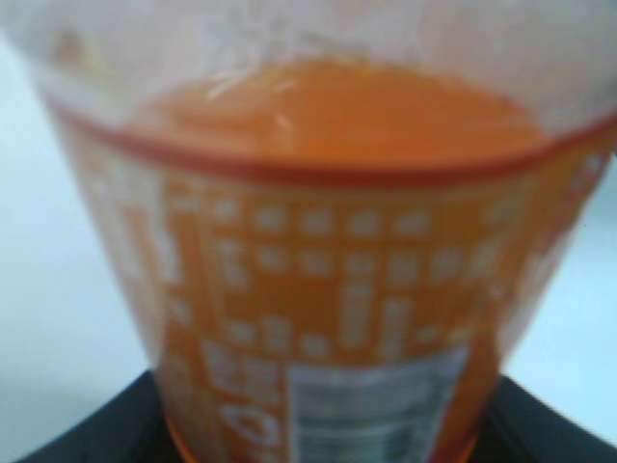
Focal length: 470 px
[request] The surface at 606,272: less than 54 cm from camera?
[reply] yes
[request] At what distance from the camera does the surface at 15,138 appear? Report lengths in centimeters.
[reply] Approximately 26.9 cm.
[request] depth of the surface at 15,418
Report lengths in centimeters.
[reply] About 16.7 cm from the camera.
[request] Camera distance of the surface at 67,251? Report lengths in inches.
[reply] The surface at 67,251 sits about 9.0 in away.
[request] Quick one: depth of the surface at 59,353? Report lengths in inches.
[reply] Roughly 7.4 in.
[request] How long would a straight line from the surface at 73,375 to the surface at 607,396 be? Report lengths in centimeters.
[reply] I get 19.8 cm.
